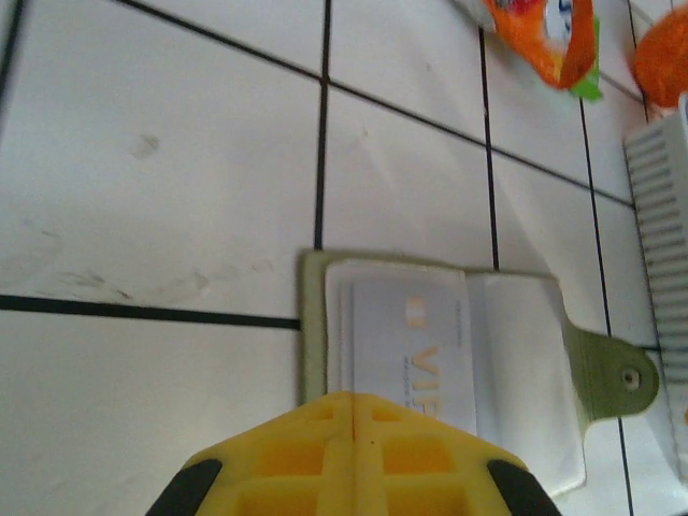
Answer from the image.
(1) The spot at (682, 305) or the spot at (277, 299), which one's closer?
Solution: the spot at (277, 299)
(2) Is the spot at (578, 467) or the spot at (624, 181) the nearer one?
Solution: the spot at (578, 467)
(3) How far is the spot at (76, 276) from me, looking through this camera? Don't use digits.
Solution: twelve centimetres
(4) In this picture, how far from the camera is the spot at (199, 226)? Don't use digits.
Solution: fourteen centimetres
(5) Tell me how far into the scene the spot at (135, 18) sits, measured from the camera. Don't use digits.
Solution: fourteen centimetres
